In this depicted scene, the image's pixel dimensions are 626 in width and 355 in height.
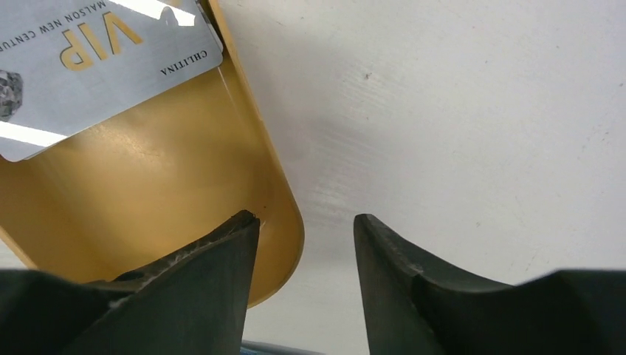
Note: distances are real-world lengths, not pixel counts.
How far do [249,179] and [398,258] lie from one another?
0.349 ft

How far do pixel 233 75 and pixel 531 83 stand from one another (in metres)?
0.20

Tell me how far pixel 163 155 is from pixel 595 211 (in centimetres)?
35.7

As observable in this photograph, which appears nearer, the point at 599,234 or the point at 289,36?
the point at 289,36

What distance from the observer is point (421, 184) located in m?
0.22

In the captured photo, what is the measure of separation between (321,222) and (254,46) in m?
0.11

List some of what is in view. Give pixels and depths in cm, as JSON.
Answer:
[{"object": "orange tray", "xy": [148, 186], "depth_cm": 15.8}, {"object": "silvery credit card", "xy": [88, 60], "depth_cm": 11.1}]

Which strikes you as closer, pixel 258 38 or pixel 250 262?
pixel 250 262

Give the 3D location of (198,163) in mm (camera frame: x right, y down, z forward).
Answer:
(-57, -7, 162)

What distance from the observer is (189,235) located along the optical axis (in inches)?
6.89

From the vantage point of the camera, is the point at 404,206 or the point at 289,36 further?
the point at 404,206

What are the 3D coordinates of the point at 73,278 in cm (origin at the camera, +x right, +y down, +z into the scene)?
(-10.4, 4.5, 13.7)

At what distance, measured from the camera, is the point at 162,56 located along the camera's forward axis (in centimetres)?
11.6

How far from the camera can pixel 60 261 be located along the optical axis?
134mm

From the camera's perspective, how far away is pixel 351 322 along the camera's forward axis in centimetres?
24.8

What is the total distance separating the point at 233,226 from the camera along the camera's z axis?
0.371ft

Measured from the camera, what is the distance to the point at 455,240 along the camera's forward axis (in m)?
0.25

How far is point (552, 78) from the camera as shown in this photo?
8.44 inches
